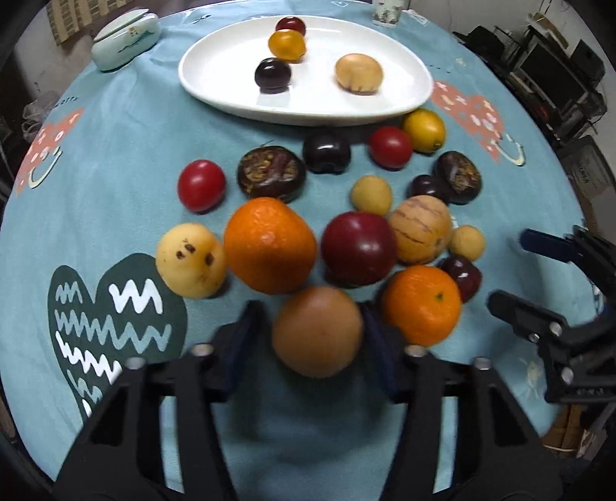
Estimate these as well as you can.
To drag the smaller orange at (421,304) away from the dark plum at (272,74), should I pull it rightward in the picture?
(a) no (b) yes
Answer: (b) yes
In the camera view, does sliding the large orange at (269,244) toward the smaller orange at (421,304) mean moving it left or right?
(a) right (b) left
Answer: (a) right
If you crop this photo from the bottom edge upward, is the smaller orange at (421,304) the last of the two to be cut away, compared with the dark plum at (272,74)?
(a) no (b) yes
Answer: (a) no
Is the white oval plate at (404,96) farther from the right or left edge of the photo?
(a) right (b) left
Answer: (b) left
